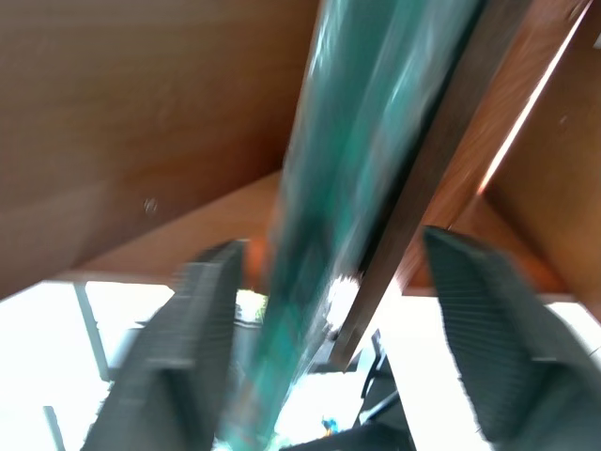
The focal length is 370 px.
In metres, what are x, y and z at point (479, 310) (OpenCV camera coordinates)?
(0.037, 0.017, 0.076)

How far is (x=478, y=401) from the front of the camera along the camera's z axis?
0.077 metres

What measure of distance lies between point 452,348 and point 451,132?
5.2 cm

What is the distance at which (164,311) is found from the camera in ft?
0.234

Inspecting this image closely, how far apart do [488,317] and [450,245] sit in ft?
0.069

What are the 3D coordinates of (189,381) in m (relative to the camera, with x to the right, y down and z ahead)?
(-0.019, 0.026, 0.063)

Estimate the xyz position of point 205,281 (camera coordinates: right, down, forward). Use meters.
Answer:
(-0.020, 0.011, 0.078)

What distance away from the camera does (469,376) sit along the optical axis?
0.264ft

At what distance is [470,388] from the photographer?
8.0 cm

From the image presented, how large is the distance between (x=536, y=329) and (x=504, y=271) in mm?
15

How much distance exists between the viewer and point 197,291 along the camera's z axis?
7.5 centimetres

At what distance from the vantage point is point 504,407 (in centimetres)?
6.8

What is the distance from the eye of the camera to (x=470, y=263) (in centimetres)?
8.0

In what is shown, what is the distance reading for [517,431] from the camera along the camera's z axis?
2.66 inches

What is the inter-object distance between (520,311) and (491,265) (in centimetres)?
1.3

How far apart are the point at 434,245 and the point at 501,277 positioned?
23 millimetres

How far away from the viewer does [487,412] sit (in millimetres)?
74
